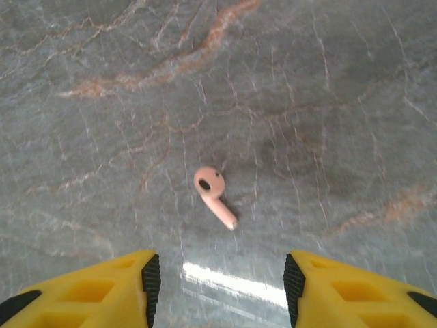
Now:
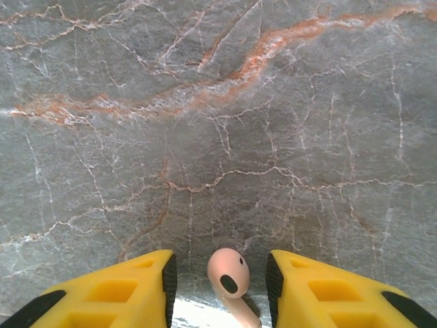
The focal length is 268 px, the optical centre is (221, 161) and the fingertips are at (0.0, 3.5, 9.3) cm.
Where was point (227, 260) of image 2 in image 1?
[205, 172]
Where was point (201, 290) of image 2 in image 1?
[196, 202]
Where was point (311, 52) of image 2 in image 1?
[253, 19]
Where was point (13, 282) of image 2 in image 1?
[81, 206]
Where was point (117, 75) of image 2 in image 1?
[128, 58]
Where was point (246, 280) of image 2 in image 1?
[221, 185]
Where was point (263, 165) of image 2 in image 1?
[228, 106]
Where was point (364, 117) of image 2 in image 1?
[297, 60]
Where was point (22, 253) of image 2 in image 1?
[84, 186]
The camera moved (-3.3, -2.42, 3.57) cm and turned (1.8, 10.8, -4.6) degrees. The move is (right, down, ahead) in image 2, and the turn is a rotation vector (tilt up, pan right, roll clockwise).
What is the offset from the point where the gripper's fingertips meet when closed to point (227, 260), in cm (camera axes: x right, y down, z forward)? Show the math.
Match in image 1: (205, 172)
Lens distortion: small
Without the rotation = (205, 172) rotated by (-1.8, -10.8, 4.6) degrees = (152, 177)
Parallax in y = 177 − 260 = -83 px
Pixels from centre = 177 − 161 = 16 px
Depth = (focal length × move down − pixels from centre × move ahead) ÷ parallax = (268 × (-2.42) − 16 × 3.57) ÷ (-83) = (-648.56 − 57.12) ÷ (-83) = -705.68 ÷ (-83) = 8.5 cm
Right of the camera = (x − centre x) × depth ÷ focal length = (227 − 221) × 8.5 ÷ 268 = 0.2 cm
Down from the camera = (y − centre y) × depth ÷ focal length = (260 − 161) × 8.5 ÷ 268 = 3.1 cm
From the fingertips = (right, down, depth) − fingertips = (0.2, 3.1, 8.5) − (0.0, 3.5, 9.3) = (0.2, -0.4, -0.8) cm
Between the fingers? yes
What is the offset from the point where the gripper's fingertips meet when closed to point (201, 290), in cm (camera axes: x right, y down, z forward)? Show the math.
Match in image 1: (196, 202)
Lens distortion: small
Without the rotation = (196, 202) rotated by (-1.8, -10.8, 4.6) degrees = (140, 208)
Parallax in y = 208 − 290 = -82 px
Pixels from centre = 208 − 161 = 47 px
Depth = (focal length × move down − pixels from centre × move ahead) ÷ parallax = (268 × (-2.42) − 47 × 3.57) ÷ (-82) = (-648.56 − 167.79) ÷ (-82) = -816.35 ÷ (-82) = 10.0 cm
Right of the camera = (x − centre x) × depth ÷ focal length = (201 − 221) × 10.0 ÷ 268 = -0.7 cm
Down from the camera = (y − centre y) × depth ÷ focal length = (290 − 161) × 10.0 ÷ 268 = 4.8 cm
From the fingertips = (right, down, depth) − fingertips = (-0.7, 4.8, 10.0) − (0.0, 3.5, 9.3) = (-0.7, 1.3, 0.7) cm
Between the fingers? maybe
